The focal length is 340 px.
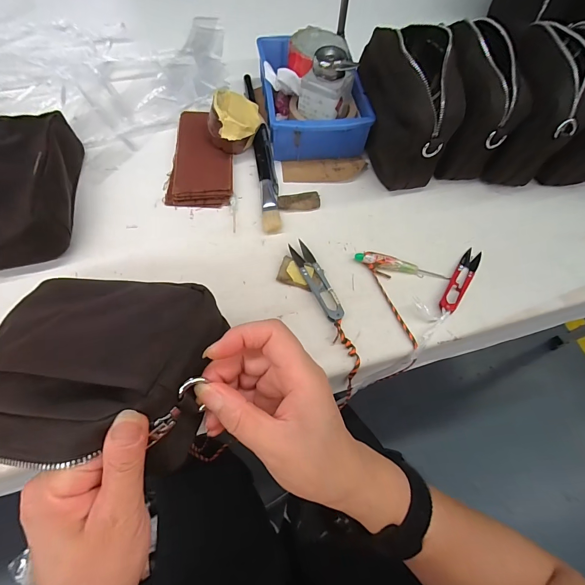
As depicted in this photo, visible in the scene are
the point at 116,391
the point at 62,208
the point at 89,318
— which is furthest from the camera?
the point at 62,208

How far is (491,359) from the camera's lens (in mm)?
1141

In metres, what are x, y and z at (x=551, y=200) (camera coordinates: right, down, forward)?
(0.344, -0.122, 0.452)

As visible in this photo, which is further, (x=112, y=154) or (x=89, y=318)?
(x=112, y=154)

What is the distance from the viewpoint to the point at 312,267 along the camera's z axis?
376 millimetres

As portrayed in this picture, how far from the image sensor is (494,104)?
0.375 metres

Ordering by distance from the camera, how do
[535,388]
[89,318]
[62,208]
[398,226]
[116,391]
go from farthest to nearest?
[535,388], [398,226], [62,208], [89,318], [116,391]

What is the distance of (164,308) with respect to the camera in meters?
0.245

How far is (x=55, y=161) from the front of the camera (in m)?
0.369

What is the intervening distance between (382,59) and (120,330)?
1.299 ft

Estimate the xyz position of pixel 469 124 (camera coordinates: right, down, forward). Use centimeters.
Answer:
(20.6, -19.6, 39.8)

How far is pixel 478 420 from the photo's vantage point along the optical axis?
1202 mm

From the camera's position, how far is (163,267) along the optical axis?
38.1 cm

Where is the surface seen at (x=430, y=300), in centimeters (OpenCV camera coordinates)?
(14.9, 0.8, 36.8)

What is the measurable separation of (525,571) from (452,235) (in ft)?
1.055

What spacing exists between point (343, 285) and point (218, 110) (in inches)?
10.08

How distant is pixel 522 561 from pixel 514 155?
1.334 ft

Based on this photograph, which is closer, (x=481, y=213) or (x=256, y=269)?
(x=256, y=269)

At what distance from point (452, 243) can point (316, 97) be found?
0.797ft

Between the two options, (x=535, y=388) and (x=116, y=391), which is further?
(x=535, y=388)

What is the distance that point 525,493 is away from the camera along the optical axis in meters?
1.081

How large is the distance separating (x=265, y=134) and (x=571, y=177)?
0.407m

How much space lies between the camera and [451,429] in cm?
124.7
